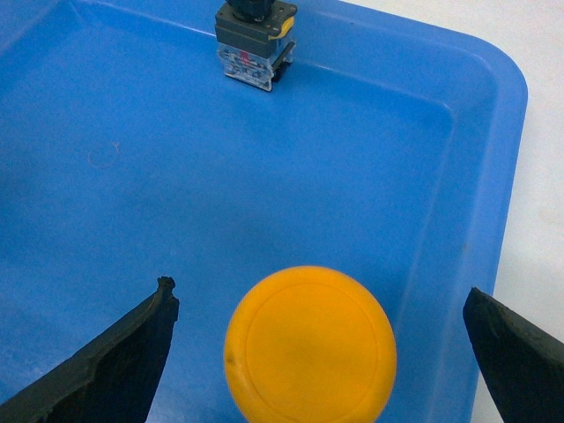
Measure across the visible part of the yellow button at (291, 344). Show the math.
Actual span ≈ 3.7 cm
Opposite edges: (225, 344), (395, 344)
Span in the image = 395 − 225 = 170 px
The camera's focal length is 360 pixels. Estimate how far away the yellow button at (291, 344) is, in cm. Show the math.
Distance = focal length × actual span ÷ span in the image = 360 × 3.7 ÷ 170 = 7.8 cm
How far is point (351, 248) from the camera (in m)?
0.163
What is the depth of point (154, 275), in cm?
15.9
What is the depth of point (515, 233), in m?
0.167
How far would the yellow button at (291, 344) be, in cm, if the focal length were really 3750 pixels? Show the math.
Distance = focal length × actual span ÷ span in the image = 3750 × 3.7 ÷ 170 = 81.6 cm
